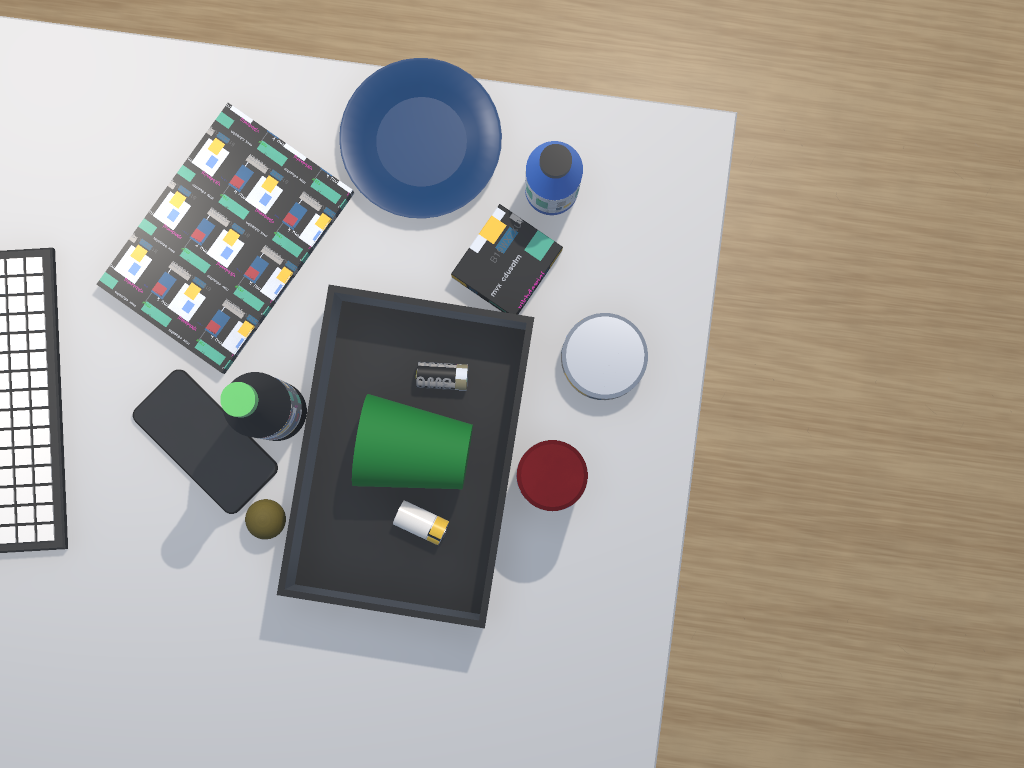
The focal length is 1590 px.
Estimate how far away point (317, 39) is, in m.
2.229
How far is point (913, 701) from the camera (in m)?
2.175
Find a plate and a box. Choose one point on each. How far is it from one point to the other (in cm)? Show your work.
Plate: at (420, 138), depth ≈ 160.4 cm
Box: at (506, 261), depth ≈ 157.1 cm
Offset across the image ≈ 15.4 cm
Depth offset = 160.4 − 157.1 = 3.3 cm
Straight-line distance = √(offset across the image² + depth offset²) = √(15.4² + 3.3²) = 15.7 cm
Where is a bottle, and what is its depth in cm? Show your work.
Position in the image: (553, 177)
Edges: (525, 178), (581, 178)
Apparent span = 581 − 525 = 56 px
Real span ≈ 5.3 cm
Distance from the camera = focal length × real span ÷ apparent span = 1590 × 5.3 ÷ 56 = 150.5 cm
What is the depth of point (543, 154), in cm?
146.1
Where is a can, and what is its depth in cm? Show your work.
Position in the image: (604, 356)
Edges: (561, 356), (647, 356)
Apparent span = 647 − 561 = 86 px
Real span ≈ 8.4 cm
Distance from the camera = focal length × real span ÷ apparent span = 1590 × 8.4 ÷ 86 = 155.3 cm
